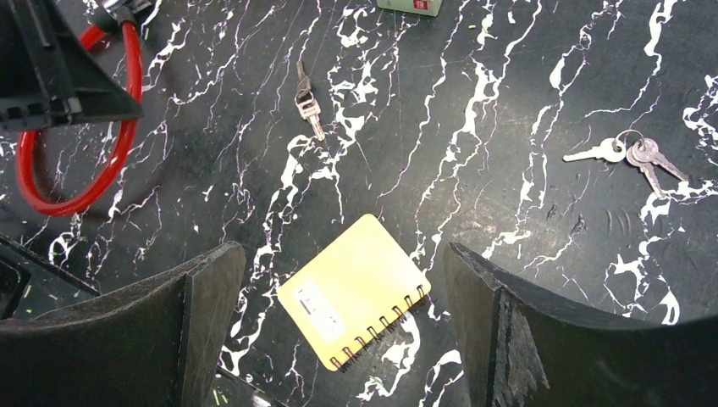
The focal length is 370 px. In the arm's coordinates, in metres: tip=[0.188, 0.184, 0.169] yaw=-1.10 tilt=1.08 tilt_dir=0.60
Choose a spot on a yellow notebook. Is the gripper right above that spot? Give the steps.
Yellow notebook: at (360, 284)
Going straight down, the gripper lands at: (390, 264)
Offset right in the image ≈ -0.025 m
Offset up in the image ≈ -0.015 m
Image right, in the arm's axes = (cos(yaw), sin(yaw)) = (cos(-1.10), sin(-1.10)) = (0.454, -0.891)
Image up, in the arm's axes = (-sin(yaw), cos(yaw)) = (0.891, 0.454)
Move = offset right · image right + offset up · image up = -0.025 · (0.454, -0.891) + (-0.015) · (0.891, 0.454) = (-0.025, 0.015) m
Goal = tip + move = (0.188, 0.184) + (-0.025, 0.015) = (0.163, 0.199) m
Length of the move = √((-0.025)² + 0.015²) = 0.029 m
Lined up (within 0.02 m)? 0.029 ≥ 0.02, so no
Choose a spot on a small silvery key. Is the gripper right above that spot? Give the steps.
Small silvery key: at (305, 101)
Going straight down, the gripper lands at: (390, 264)
Offset right in the image ≈ -0.075 m
Offset up in the image ≈ 0.148 m
Image right, in the arm's axes = (cos(yaw), sin(yaw)) = (cos(-1.10), sin(-1.10)) = (0.454, -0.891)
Image up, in the arm's axes = (-sin(yaw), cos(yaw)) = (0.891, 0.454)
Move = offset right · image right + offset up · image up = -0.075 · (0.454, -0.891) + 0.148 · (0.891, 0.454) = (0.098, 0.134) m
Goal = tip + move = (0.188, 0.184) + (0.098, 0.134) = (0.286, 0.318) m
Length of the move = √(0.098² + 0.134²) = 0.166 m
Lined up (within 0.02 m)? 0.166 ≥ 0.02, so no
